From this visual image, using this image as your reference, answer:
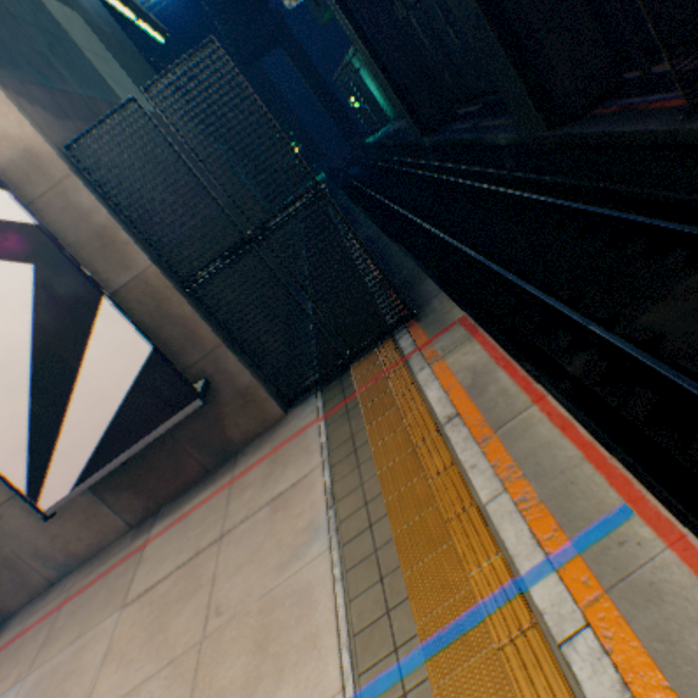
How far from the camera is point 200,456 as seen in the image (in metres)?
9.06

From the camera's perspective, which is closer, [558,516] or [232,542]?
[558,516]

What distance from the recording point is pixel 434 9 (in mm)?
21190

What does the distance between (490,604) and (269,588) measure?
8.34 feet

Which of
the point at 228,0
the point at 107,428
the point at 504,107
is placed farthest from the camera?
the point at 228,0

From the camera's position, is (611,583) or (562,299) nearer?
(611,583)

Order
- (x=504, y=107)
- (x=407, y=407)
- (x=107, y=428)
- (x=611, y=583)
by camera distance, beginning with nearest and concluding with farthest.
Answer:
(x=611, y=583) → (x=407, y=407) → (x=107, y=428) → (x=504, y=107)

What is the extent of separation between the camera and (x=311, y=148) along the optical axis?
6347cm

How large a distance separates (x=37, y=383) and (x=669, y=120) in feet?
33.4

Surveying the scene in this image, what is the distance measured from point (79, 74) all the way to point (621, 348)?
10869 millimetres

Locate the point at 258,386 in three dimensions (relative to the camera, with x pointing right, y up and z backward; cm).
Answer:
(-133, -53, -874)

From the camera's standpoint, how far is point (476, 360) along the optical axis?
6.64 metres

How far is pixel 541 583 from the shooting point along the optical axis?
12.6ft

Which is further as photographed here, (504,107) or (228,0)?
(228,0)

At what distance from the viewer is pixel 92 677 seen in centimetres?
663

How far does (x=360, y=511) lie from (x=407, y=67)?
22.8 m

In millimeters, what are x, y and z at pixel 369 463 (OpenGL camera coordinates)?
(256, -1241, -6389)

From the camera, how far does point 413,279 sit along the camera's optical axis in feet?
34.1

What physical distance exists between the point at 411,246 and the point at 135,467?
37.0 ft

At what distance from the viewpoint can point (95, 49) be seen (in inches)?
532

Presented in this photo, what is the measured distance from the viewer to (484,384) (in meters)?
6.12

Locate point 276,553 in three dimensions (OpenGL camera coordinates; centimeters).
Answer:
(-72, -209, -617)

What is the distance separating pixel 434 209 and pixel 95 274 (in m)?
13.1
